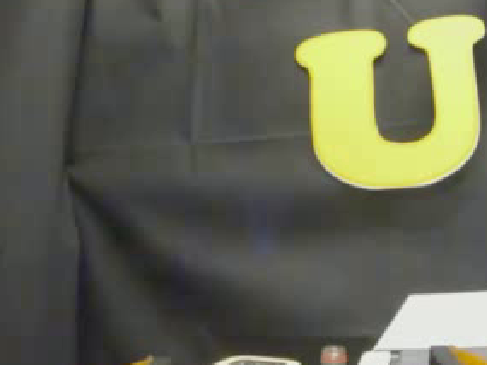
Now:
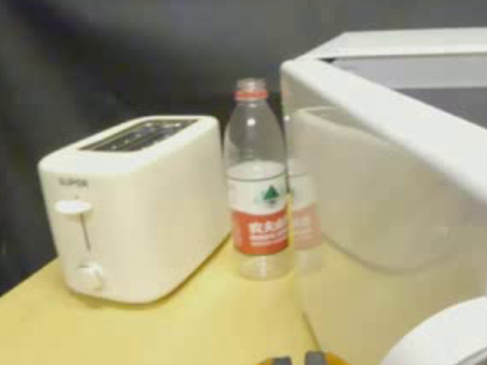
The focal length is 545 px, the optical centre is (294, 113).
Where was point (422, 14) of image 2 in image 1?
[480, 266]
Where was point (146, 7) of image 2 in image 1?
[238, 255]
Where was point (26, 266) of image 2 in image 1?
out of view
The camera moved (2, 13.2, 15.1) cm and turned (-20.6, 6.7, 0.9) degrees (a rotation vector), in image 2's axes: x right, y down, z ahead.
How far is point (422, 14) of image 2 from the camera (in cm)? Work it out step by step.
In image 1: (480, 266)
Lens distortion: too large to triangulate
Depth by eye ≈ 78.6 cm
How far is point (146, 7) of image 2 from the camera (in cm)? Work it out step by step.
In image 1: (238, 255)
Lens distortion: too large to triangulate
Depth by eye ≈ 82.4 cm
